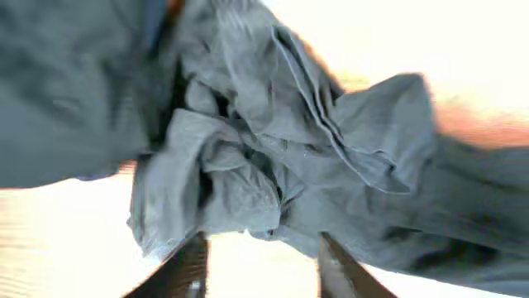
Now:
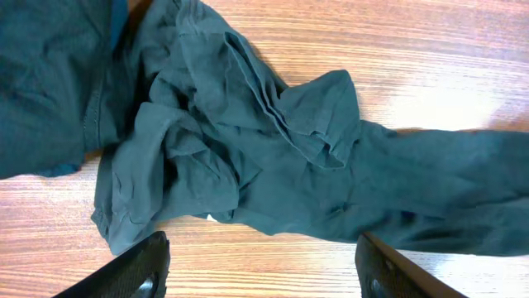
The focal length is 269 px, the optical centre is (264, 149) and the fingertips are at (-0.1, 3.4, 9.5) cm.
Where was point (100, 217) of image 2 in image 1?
[135, 224]
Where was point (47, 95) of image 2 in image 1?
[76, 102]
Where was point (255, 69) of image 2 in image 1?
[308, 70]
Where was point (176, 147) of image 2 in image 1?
[213, 161]
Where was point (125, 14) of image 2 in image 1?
[162, 5]
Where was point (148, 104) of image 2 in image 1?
[182, 112]
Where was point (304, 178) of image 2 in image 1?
[359, 200]
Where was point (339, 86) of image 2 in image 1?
[410, 95]
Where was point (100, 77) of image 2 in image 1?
[132, 81]
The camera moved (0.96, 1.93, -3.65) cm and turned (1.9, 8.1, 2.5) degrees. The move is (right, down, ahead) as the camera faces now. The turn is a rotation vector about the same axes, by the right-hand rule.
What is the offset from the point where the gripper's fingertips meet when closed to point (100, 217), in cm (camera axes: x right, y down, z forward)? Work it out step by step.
Match in image 1: (135, 224)
Lens distortion: small
With the camera's turn undone = (135, 224) rotated by (-1.9, -8.1, -2.5) degrees = (87, 247)
Shift in y = 247 − 217 = 30 px
Pixels from centre = 247 − 149 = 98 px
Depth = (focal length × move down − pixels from centre × move ahead) ÷ shift = (269 × 1.93 − 98 × (-3.65)) ÷ 30 = (519.17 − (-357.7)) ÷ 30 = 876.87 ÷ 30 = 29.2 cm
Right of the camera ≈ -18.1 cm
Down from the camera ≈ 7.4 cm
From the fingertips = (right, down, depth) − fingertips = (-18.1, 7.4, 29.2) − (-0.1, 3.4, 9.5) = (-18.0, 4.0, 19.7) cm
Between the fingers? no
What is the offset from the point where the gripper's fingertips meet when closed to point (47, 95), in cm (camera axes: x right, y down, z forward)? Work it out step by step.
Match in image 1: (76, 102)
Lens distortion: small
With the camera's turn undone = (76, 102) rotated by (-1.9, -8.1, -2.5) degrees = (12, 116)
Shift in x = 12 − 47 = -35 px
Pixels from centre = 12 − 264 = -252 px
Depth = (focal length × move right − pixels from centre × move ahead) ÷ shift = (269 × 0.96 − (-252) × (-3.65)) ÷ (-35) = (258.24 − 919.8) ÷ (-35) = -661.56 ÷ (-35) = 18.9 cm
Right of the camera ≈ -15.5 cm
Down from the camera ≈ -3.8 cm
From the fingertips = (right, down, depth) − fingertips = (-15.5, -3.8, 18.9) − (-0.1, 3.4, 9.5) = (-15.4, -7.2, 9.4) cm
Between the fingers? no
